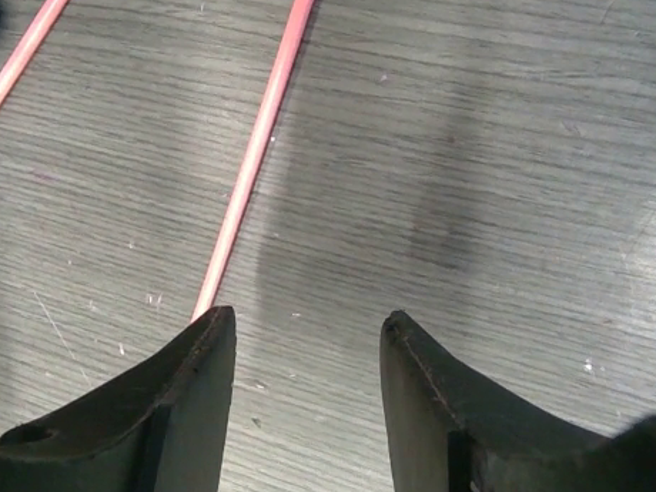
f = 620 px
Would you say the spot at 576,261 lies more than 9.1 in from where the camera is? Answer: No.
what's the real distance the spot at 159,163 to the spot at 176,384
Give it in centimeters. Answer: Roughly 9.1 cm.
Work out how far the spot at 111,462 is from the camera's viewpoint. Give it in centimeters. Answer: Roughly 6.1 cm.
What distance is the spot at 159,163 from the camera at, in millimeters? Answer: 171 mm.
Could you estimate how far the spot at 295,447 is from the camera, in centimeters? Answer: It's roughly 18.5 cm from the lens.
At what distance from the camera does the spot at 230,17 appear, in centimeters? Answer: Looks like 15.5 cm.
